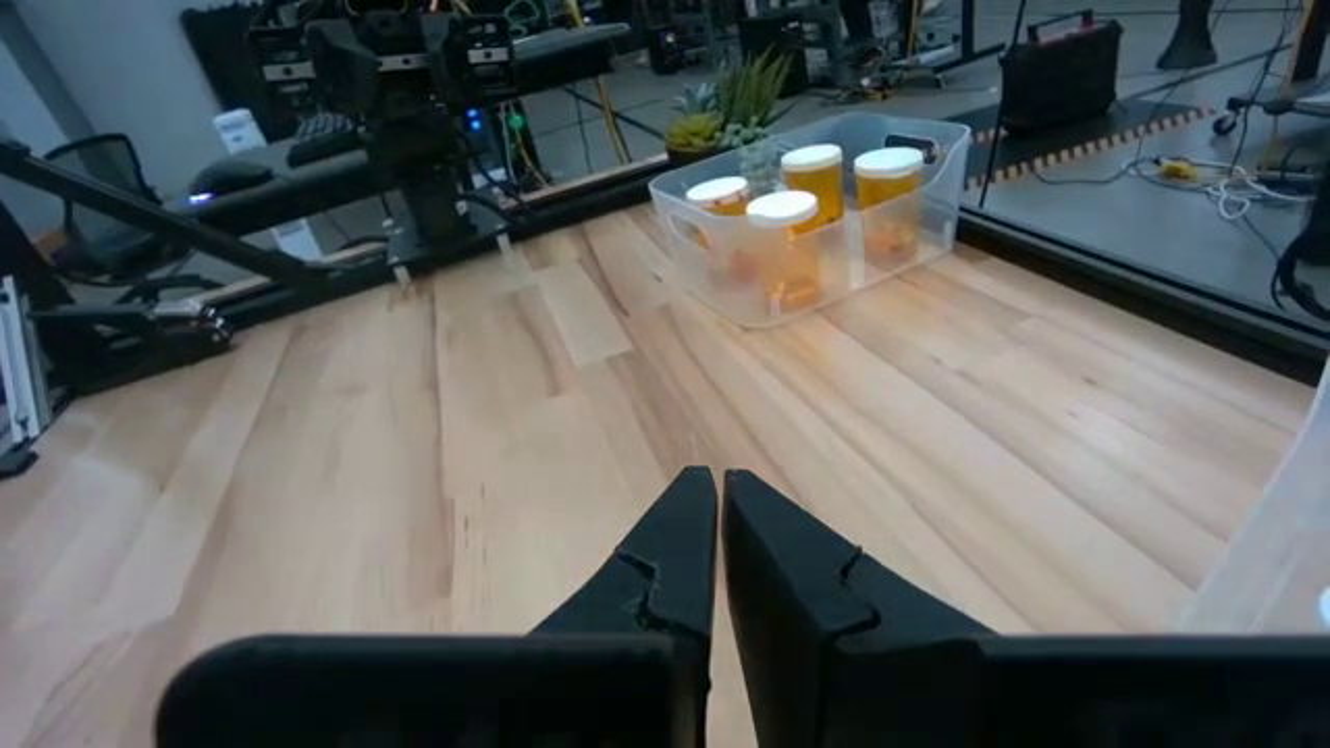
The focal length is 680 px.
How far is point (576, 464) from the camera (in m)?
0.364
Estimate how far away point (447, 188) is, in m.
0.671
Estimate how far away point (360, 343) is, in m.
0.568
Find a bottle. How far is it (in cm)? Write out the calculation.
Location: (782, 210)
Endpoints: (781, 191), (788, 312)
Size in the image = √((788 - 781)² + (312 - 191)²) = 121 px
True size ≈ 7.9 cm
Depth = focal length × true size / size in the image = 680 × 7.9 / 121 = 44.4 cm
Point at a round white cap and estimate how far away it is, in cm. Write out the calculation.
Location: (888, 163)
Endpoints: (855, 163), (921, 163)
Size in the image = 921 - 855 = 66 px
True size ≈ 4.4 cm
Depth = focal length × true size / size in the image = 680 × 4.4 / 66 = 45.3 cm
